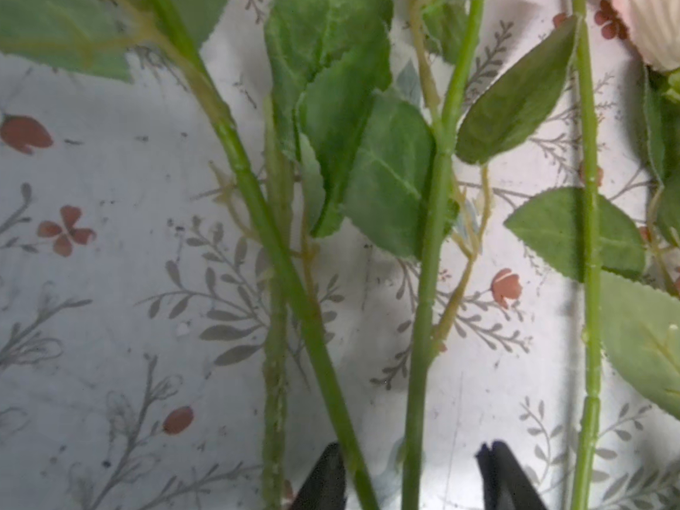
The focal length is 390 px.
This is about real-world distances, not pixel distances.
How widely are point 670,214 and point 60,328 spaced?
19.1 cm

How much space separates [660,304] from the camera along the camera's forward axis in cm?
11.3

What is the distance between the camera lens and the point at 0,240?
0.119m

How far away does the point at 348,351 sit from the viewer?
0.123 meters

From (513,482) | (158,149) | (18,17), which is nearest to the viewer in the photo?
(513,482)

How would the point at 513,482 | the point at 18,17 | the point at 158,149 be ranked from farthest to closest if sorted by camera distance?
the point at 158,149, the point at 18,17, the point at 513,482

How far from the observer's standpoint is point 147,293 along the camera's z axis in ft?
0.395

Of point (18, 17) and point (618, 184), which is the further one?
point (618, 184)

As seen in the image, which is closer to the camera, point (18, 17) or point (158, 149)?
point (18, 17)

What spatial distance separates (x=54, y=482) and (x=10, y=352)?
3.3 cm

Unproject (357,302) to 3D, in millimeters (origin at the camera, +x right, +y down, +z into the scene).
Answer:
(7, 14, 123)

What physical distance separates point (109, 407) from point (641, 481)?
0.560ft

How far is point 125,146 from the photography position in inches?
4.81

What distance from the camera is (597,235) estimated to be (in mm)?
123

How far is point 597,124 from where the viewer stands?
0.128 metres

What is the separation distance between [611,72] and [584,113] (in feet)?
0.078

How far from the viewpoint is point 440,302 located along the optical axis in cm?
12.5

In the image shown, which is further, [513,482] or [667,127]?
[667,127]

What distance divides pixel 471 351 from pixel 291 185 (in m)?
0.075

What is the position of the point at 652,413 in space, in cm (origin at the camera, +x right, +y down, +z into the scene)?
(11.4, 5.5, 12.7)

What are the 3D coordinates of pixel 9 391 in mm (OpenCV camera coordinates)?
(-81, 32, 118)

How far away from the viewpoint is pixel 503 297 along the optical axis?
126 mm

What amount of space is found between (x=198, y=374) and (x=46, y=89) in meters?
0.083
